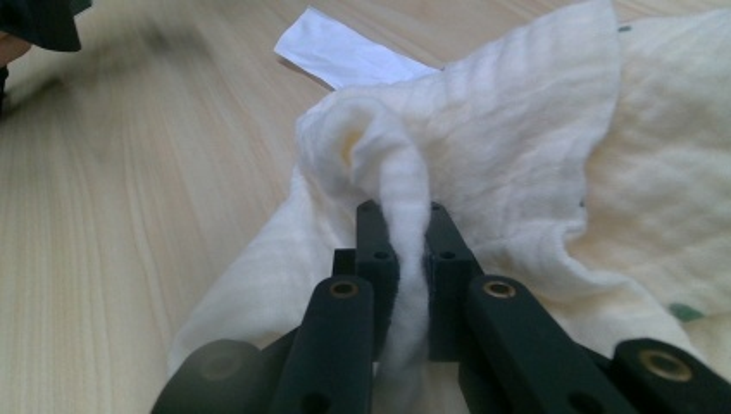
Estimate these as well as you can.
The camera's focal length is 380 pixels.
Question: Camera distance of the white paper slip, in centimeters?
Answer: 17.8

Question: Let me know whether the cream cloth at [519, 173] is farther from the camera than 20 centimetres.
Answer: Nope.

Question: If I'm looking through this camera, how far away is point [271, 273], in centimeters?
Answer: 10.9

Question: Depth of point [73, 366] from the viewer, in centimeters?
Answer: 13.3

